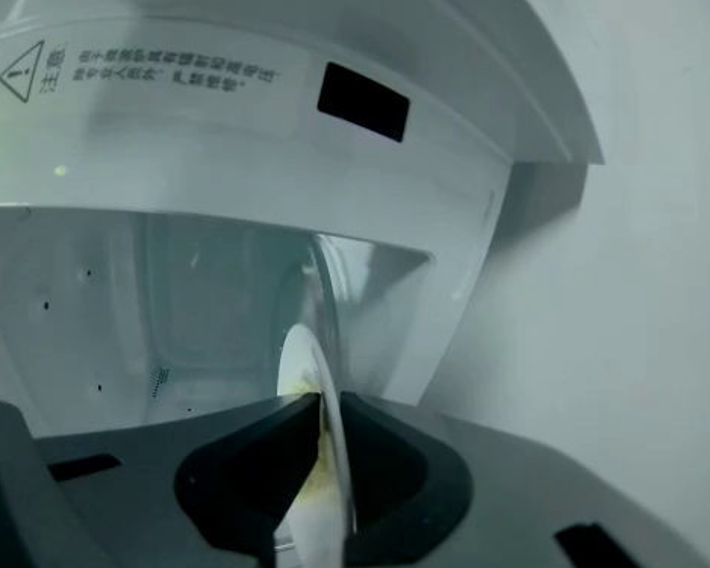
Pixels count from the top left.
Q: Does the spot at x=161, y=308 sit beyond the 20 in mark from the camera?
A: No
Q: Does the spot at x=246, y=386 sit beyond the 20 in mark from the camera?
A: No
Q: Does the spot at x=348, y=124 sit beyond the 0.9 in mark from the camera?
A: Yes
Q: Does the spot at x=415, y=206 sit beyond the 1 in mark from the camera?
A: Yes
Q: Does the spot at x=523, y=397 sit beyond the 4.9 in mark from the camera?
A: No
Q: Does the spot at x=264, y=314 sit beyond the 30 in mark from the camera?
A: No
